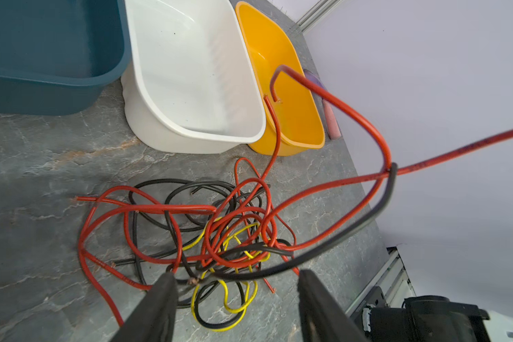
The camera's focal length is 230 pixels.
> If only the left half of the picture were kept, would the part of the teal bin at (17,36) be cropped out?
no
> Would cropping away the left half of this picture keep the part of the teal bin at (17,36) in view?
no
